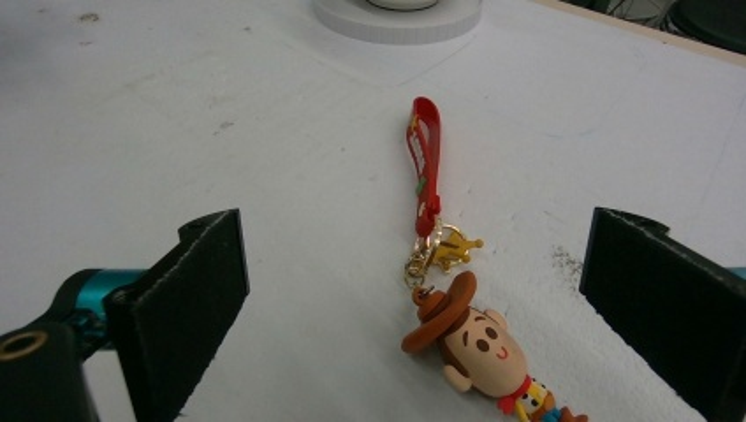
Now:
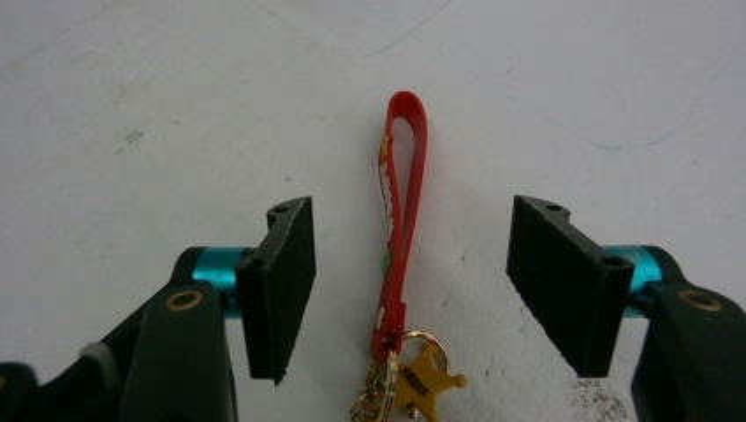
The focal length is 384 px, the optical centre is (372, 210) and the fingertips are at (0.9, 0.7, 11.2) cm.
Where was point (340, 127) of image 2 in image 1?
[376, 123]
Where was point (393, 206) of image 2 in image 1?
[423, 152]
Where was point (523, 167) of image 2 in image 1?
[501, 146]
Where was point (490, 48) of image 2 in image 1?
[472, 85]
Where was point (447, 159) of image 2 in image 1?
[451, 140]
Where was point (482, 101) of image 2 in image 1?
[471, 111]
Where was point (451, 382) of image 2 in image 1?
[473, 244]
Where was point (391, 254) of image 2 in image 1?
[425, 177]
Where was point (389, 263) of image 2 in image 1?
[424, 182]
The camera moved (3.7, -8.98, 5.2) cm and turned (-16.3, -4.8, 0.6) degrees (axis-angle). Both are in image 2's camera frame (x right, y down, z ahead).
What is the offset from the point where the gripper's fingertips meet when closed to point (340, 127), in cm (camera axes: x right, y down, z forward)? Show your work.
Match in image 1: (376, 123)
Lens distortion: small
With the camera's turn undone = (376, 123) rotated by (16.3, 4.8, -0.6) degrees = (409, -4)
Shift in y = -4 - 127 = -131 px
Pixels from centre = -4 - 210 = -214 px
Depth = (focal length · move down - pixels from centre · move ahead) / shift = (384 · (-8.98) - (-214) · 5.2) / (-131) = (-3448.32 - (-1112.8)) / (-131) = -2335.52 / (-131) = 17.8 cm
Right of the camera = (x - centre x) · depth / focal length = (340 - 372) · 17.8 / 384 = -1.5 cm
Down from the camera = (y - centre y) · depth / focal length = (127 - 210) · 17.8 / 384 = -3.8 cm
From the fingertips = (right, down, depth) - fingertips = (-1.5, -3.8, 17.8) - (0.9, 0.7, 11.2) = (-2.4, -4.5, 6.6) cm
Would the fingertips close on that exact spot? no
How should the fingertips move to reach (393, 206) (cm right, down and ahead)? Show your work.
Match in image 1: (423, 152)
Lens distortion: small
With the camera's turn undone = (423, 152) rotated by (16.3, 4.8, -0.6) degrees = (461, 29)
Shift in y = 29 - 206 = -177 px
Pixels from centre = 29 - 210 = -181 px
Depth = (focal length · move down - pixels from centre · move ahead) / shift = (384 · (-8.98) - (-181) · 5.2) / (-177) = (-3448.32 - (-941.2)) / (-177) = -2507.12 / (-177) = 14.2 cm
Right of the camera = (x - centre x) · depth / focal length = (393 - 372) · 14.2 / 384 = 0.8 cm
Down from the camera = (y - centre y) · depth / focal length = (206 - 210) · 14.2 / 384 = -0.1 cm
From the fingertips = (right, down, depth) - fingertips = (0.8, -0.1, 14.2) - (0.9, 0.7, 11.2) = (-0.1, -0.8, 3.0) cm
Would the fingertips close on that exact spot? no
